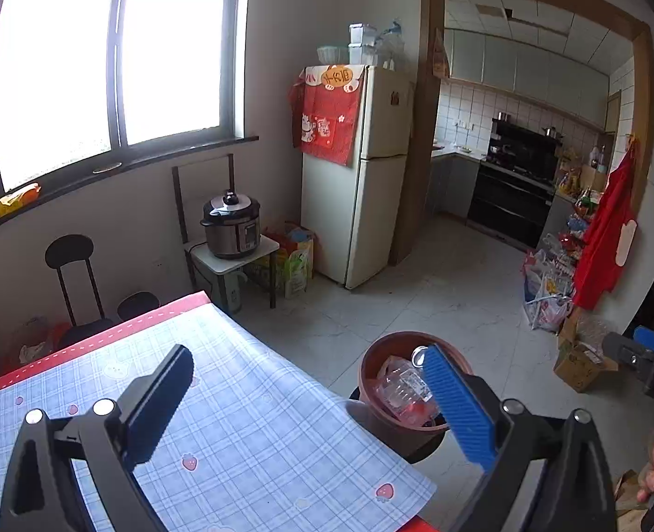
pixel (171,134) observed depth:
48.9 in
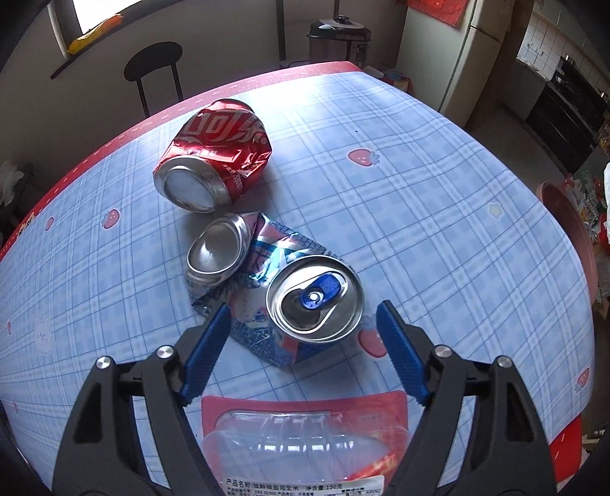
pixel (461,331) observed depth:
5.5 in
